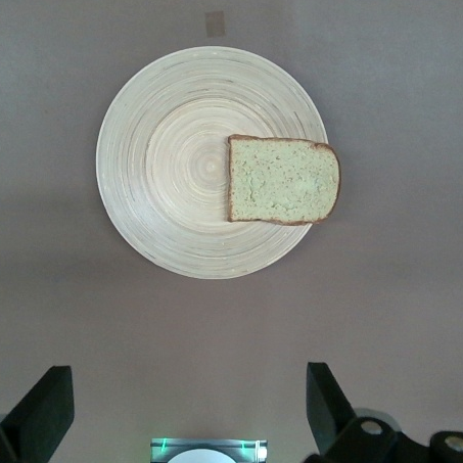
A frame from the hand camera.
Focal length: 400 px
**Is the plate at [169, 123] on the left or right of the gripper as seen in the photo?**
To bring the tool in line with the plate at [169, 123], nudge it left.

**The bread at [285, 181] sits on which side of the fingers, left or right?**
In the photo, the bread at [285, 181] is found to the right of the gripper.

**Tell me how far into the scene the bread at [285, 181] sits, measured from the camera.**
From where the picture was taken, the bread at [285, 181] is about 50.8 cm away.

**Tell me how much farther the gripper must advance to line up with the plate at [169, 123].**
The fingertips would draw even with the plate at [169, 123] after a forward move of 37.7 cm.

